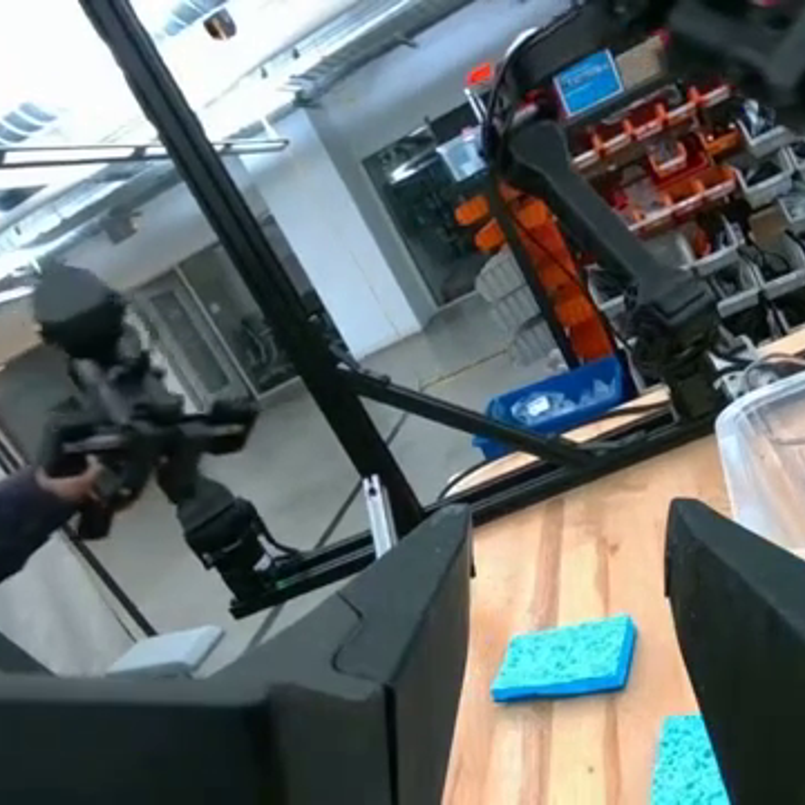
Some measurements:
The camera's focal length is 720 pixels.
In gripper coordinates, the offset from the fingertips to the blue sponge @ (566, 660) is 1.7 in to the right, 11.9 in down and 13.0 in forward.
